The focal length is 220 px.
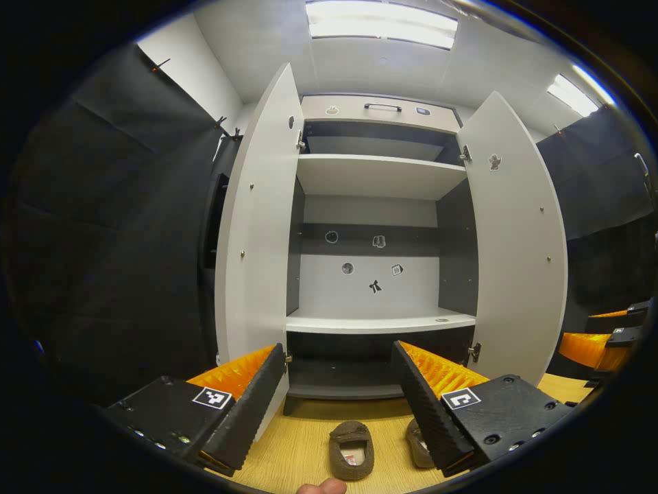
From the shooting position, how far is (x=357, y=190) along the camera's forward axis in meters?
0.726

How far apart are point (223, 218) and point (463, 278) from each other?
0.605 meters

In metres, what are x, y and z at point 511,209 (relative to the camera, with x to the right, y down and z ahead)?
(0.366, -0.088, 0.322)

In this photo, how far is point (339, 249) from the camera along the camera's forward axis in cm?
76.5

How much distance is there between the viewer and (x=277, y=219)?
400 millimetres

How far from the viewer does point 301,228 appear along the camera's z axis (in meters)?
0.742

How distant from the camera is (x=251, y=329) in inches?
10.49

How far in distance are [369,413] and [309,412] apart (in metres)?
0.162

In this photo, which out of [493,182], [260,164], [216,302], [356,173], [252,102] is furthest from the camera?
[252,102]

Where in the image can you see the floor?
[292, 453]

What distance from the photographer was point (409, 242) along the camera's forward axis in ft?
2.468

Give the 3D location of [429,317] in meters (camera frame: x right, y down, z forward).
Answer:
(0.268, 0.216, 0.518)

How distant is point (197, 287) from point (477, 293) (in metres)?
1.085

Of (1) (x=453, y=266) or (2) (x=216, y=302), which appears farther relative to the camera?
(1) (x=453, y=266)

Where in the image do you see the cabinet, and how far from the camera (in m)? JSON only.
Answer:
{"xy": [381, 178], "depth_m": 0.625}

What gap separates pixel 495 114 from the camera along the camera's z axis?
11.98 inches

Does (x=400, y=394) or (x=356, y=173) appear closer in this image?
(x=400, y=394)

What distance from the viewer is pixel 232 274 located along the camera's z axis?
0.227 metres

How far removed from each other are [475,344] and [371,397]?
0.950ft
